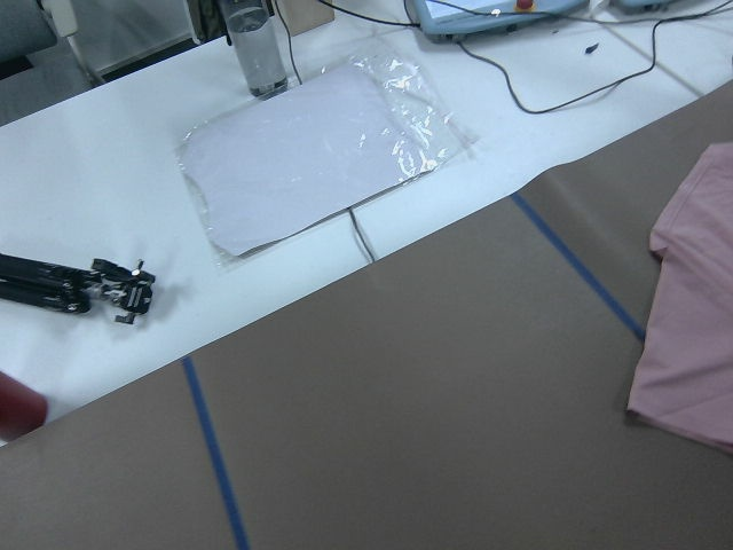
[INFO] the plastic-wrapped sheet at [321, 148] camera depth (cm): 83.9
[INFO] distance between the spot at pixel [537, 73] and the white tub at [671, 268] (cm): Can't see any white tub.
